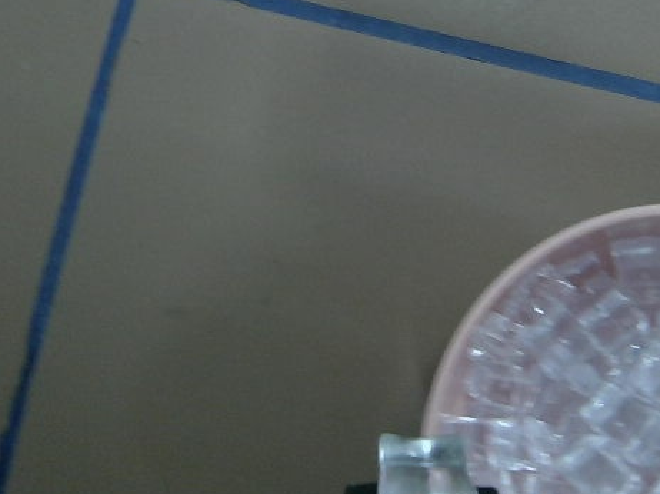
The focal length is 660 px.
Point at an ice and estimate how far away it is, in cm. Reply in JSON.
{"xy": [423, 470], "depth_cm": 14.7}
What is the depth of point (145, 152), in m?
0.357
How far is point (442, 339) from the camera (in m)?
0.344
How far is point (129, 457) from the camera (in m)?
0.347
